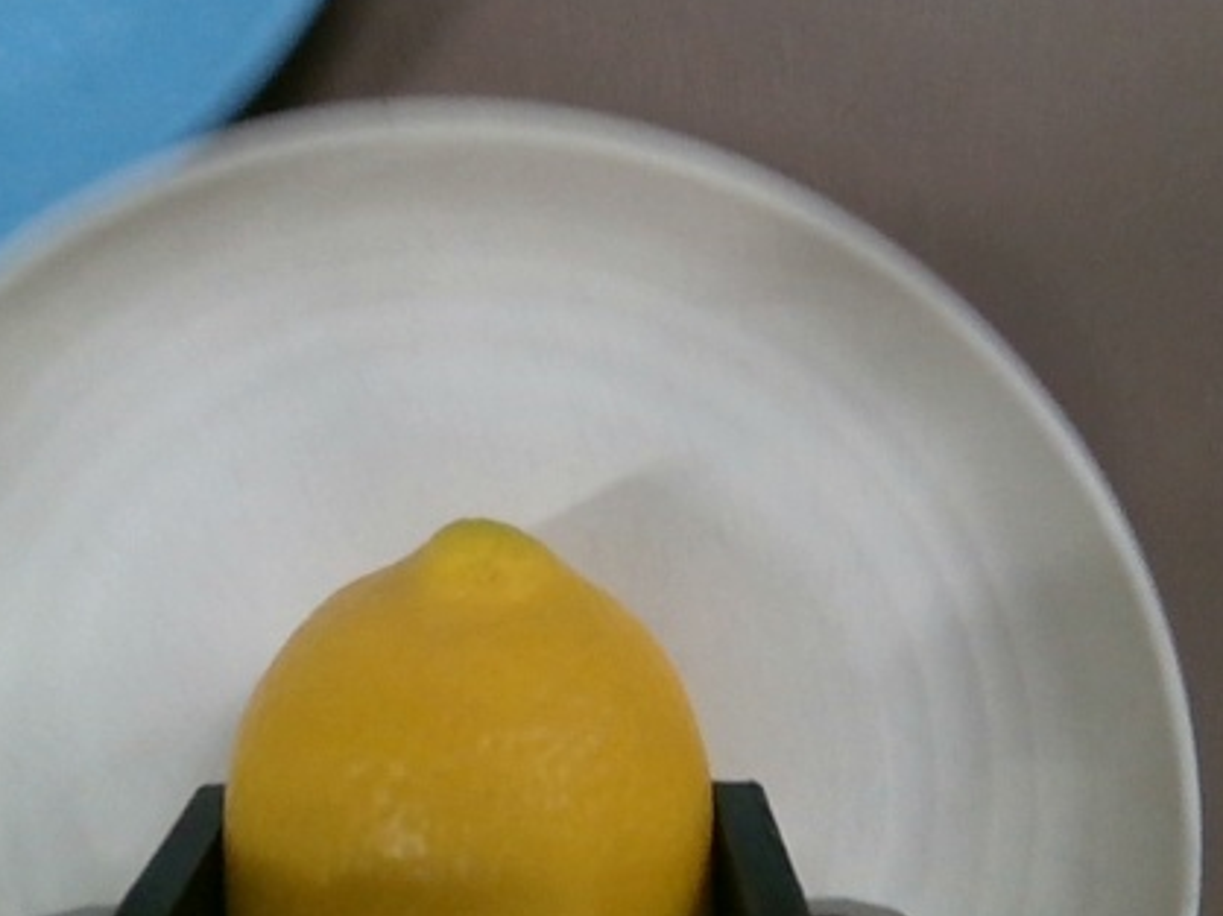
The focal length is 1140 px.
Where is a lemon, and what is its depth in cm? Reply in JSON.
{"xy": [469, 817], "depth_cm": 12.1}
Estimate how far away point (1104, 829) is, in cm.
17.6
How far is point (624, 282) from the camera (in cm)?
17.7
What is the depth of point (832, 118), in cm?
19.2
